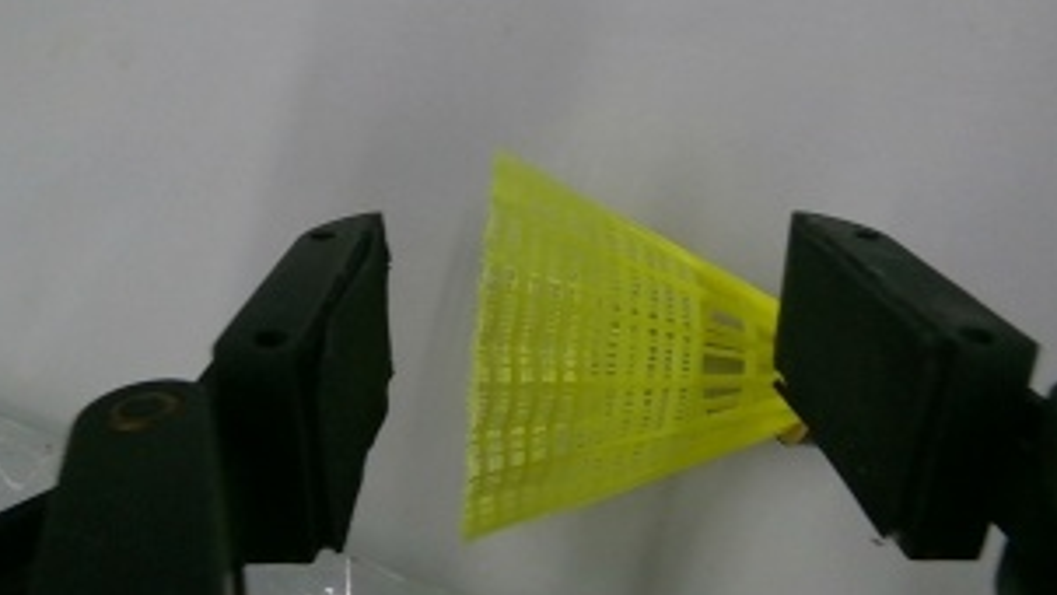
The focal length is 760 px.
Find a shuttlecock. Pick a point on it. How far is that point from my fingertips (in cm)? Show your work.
Where the fingertips would meet: pixel (603, 283), depth ≈ 11.2 cm
Shuttlecock: pixel (600, 358), depth ≈ 10.9 cm
Ahead = object depth − fingertip depth = 10.9 − 11.2 = -0.3 cm
Right of the fingertips ≈ -0.1 cm
Down from the fingertips ≈ 1.1 cm
Distance = √(ahead² + right² + down²) = √((-0.3)² + (-0.1)² + 1.1²) = 1.1 cm
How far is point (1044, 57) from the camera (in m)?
0.147
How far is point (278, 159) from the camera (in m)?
0.174
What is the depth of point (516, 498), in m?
0.110
